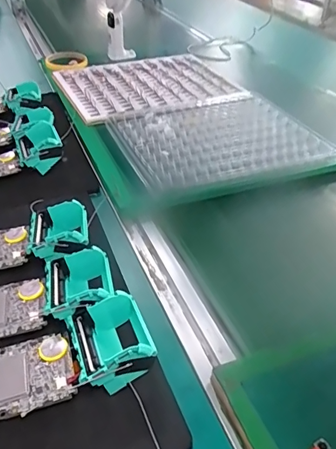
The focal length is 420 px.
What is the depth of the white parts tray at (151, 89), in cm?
81.6
